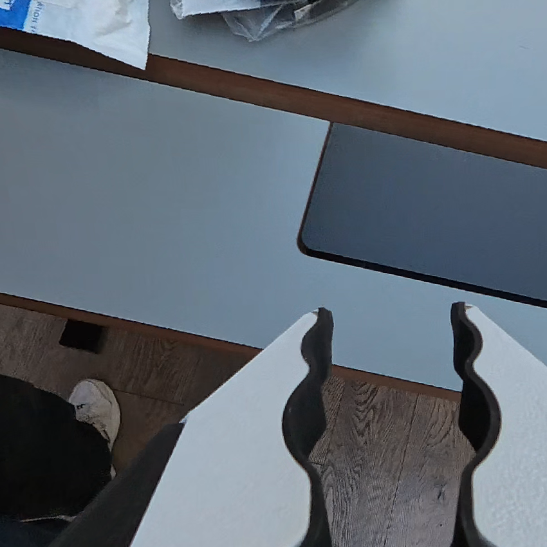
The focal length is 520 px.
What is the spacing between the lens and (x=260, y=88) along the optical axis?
1.272 feet

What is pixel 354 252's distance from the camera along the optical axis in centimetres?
31.9

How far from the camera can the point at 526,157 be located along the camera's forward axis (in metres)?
0.336

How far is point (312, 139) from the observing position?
35.5cm

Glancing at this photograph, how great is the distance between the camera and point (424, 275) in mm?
307

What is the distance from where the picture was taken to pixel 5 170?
0.378 m

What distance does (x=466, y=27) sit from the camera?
14.62 inches

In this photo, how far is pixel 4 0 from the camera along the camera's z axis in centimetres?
39.4
